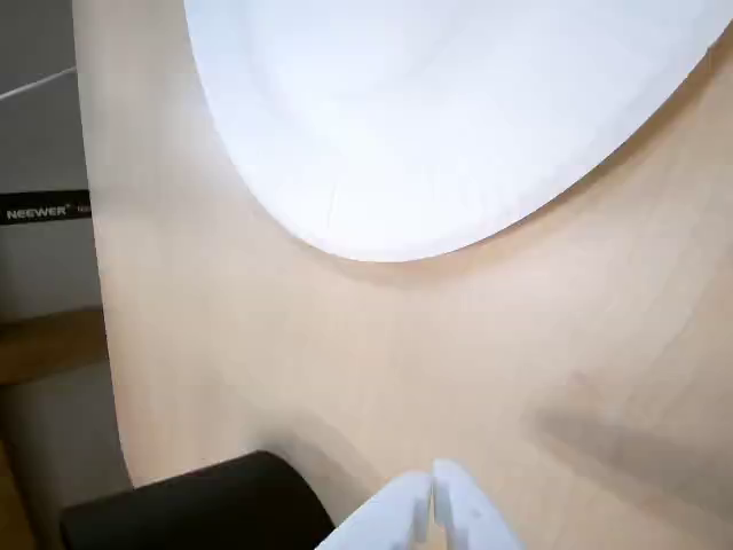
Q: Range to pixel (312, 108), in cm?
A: 14.2
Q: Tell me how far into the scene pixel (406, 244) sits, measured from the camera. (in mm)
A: 121
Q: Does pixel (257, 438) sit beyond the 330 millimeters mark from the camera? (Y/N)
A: N
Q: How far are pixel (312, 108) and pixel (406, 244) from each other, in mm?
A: 63
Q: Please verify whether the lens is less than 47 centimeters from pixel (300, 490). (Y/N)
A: Y
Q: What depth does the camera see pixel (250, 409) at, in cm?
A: 22.8
